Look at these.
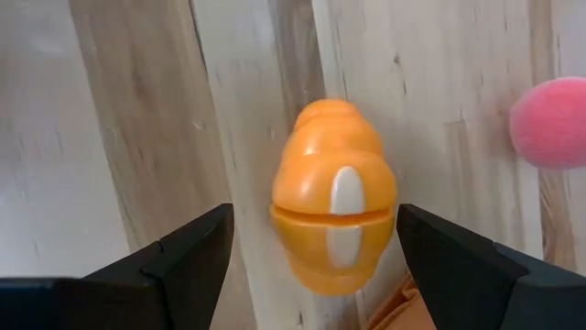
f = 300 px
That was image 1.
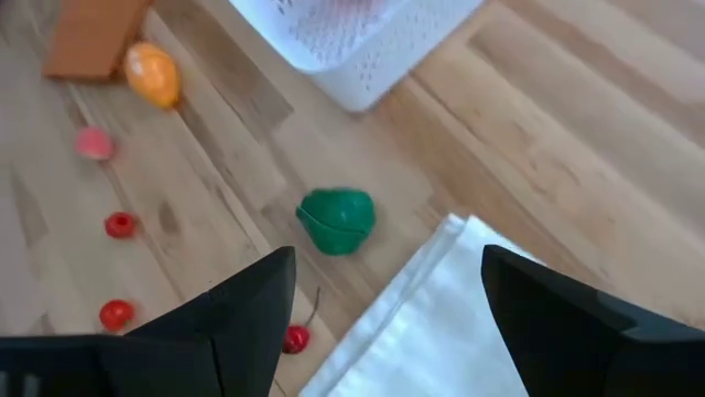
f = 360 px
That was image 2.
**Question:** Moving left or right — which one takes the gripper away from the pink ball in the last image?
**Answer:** right

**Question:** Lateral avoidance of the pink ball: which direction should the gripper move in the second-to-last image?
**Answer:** left

